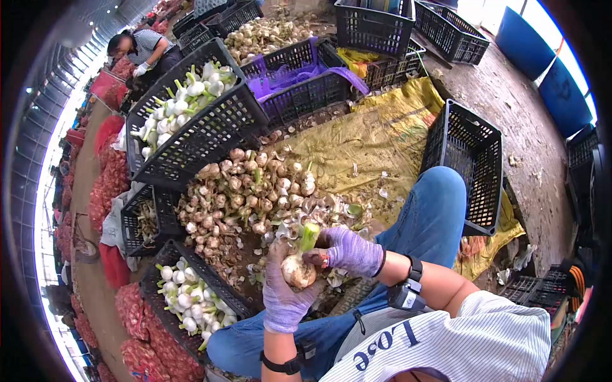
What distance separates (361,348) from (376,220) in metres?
0.527

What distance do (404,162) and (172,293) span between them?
111.3cm

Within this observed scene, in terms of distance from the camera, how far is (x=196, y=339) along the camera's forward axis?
1.782ft

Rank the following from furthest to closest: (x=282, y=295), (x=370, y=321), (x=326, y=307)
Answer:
(x=326, y=307) > (x=370, y=321) > (x=282, y=295)

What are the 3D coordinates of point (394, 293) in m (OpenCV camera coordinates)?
(0.125, 0.141, 0.237)

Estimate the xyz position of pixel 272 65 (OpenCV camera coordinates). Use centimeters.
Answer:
(-17.1, -62.0, 77.1)

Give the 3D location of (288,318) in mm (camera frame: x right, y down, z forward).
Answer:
(-31, 191, 261)

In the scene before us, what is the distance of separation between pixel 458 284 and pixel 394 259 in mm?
141

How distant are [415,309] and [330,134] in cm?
73.1

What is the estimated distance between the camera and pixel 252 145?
80.8 cm

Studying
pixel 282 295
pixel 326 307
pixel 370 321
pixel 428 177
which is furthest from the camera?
pixel 326 307

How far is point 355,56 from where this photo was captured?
66.6cm

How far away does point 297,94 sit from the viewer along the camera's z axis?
69.4 centimetres

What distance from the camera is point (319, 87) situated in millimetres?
706

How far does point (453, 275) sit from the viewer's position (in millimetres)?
248

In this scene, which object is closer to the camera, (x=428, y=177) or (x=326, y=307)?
(x=428, y=177)

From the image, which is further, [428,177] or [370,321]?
[428,177]

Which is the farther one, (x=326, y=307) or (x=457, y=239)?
(x=326, y=307)

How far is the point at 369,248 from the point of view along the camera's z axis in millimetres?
276

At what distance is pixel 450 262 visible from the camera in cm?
35.4

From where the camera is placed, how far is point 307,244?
0.970ft

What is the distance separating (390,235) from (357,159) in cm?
35.8

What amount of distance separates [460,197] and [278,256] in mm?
394
